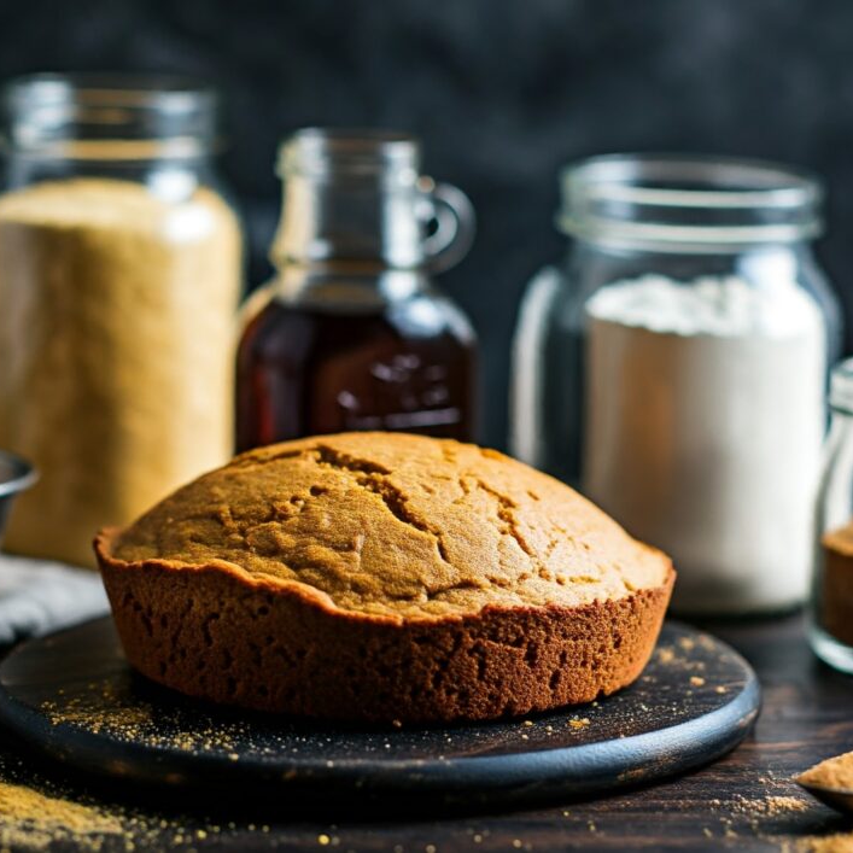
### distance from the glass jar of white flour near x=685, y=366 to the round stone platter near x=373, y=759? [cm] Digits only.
26.2

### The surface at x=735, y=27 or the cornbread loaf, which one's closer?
cornbread loaf

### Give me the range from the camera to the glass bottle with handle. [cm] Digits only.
93.4

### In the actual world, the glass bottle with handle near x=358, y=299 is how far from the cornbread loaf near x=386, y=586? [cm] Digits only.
21.1

